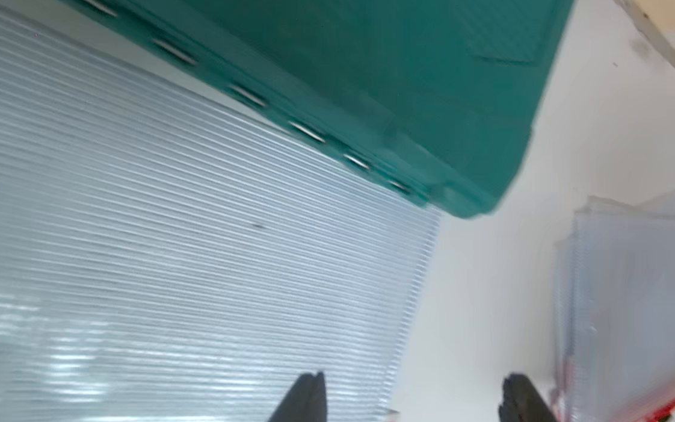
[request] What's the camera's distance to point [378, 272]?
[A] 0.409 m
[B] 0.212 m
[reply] B
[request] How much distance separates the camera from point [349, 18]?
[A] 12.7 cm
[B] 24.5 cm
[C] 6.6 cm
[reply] A
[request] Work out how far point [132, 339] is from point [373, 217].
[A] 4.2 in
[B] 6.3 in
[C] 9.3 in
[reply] A
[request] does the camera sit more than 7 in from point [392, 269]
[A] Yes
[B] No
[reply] A
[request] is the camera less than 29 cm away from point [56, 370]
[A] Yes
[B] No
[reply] A
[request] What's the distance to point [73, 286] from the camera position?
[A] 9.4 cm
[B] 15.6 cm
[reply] B
